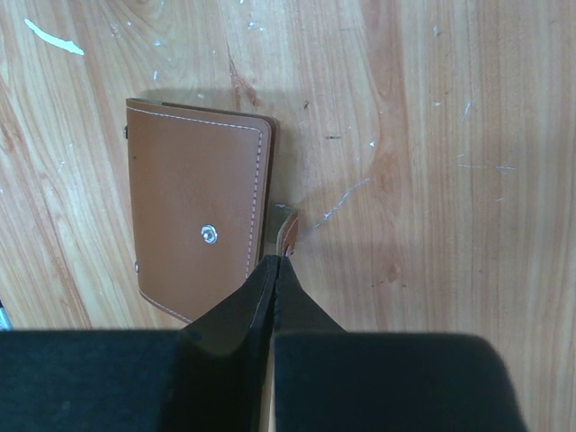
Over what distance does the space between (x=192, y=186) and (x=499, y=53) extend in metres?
0.134

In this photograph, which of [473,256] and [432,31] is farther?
[473,256]

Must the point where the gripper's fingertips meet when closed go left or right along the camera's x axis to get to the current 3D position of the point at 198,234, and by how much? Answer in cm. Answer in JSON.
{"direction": "left", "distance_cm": 3.5}

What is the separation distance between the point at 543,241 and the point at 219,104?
15.8cm

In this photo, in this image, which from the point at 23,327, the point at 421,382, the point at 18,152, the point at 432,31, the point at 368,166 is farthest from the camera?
the point at 23,327

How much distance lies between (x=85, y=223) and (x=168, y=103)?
0.094m

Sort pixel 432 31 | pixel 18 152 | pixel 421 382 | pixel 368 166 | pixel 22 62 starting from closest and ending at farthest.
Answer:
pixel 421 382 < pixel 432 31 < pixel 368 166 < pixel 22 62 < pixel 18 152

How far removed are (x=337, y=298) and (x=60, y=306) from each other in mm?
183

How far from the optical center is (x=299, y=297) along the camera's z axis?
0.099m

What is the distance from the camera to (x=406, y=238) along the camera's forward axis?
0.181 meters

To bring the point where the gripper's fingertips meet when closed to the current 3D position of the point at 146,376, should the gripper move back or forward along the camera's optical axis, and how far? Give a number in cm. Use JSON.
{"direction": "back", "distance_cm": 11.8}

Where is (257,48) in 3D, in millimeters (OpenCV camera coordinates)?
(-13, -73, 168)

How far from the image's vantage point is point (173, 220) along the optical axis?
0.587ft

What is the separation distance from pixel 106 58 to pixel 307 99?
101 mm

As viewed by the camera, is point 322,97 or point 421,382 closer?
point 421,382

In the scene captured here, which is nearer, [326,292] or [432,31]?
[432,31]

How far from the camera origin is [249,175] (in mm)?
153

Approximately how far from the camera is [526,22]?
0.465ft

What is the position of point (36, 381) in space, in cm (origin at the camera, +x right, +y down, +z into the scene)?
(-2.0, 1.3, 3.1)

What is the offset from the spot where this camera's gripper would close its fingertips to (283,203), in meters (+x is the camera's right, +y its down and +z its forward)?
(0.003, -0.025, 0.041)

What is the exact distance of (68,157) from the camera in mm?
212

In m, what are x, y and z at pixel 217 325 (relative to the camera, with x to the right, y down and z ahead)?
(-0.015, 0.023, 0.081)

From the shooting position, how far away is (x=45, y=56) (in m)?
0.195

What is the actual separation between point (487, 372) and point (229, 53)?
169mm

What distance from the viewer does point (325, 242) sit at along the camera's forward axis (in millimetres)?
192

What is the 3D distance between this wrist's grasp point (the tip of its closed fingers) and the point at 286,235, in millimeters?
25

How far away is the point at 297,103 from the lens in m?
0.172
